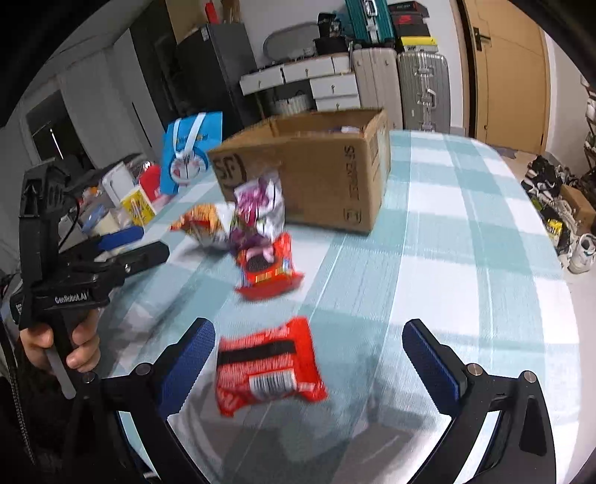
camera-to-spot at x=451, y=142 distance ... 0.41 m
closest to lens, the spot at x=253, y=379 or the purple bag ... The spot at x=253, y=379
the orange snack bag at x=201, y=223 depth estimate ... 0.24 m
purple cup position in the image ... Not in frame
